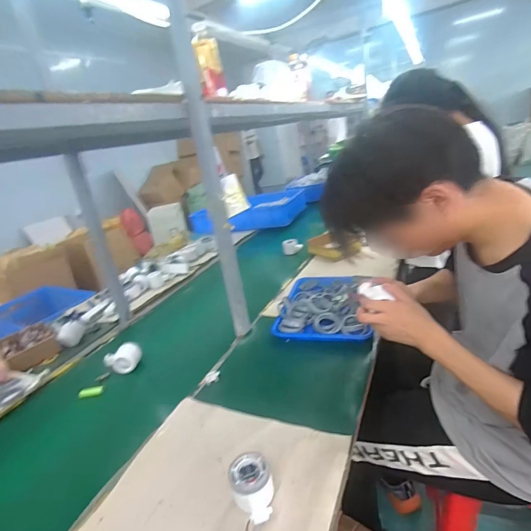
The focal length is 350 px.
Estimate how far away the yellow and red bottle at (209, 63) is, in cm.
90.3
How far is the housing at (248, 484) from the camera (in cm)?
47.8
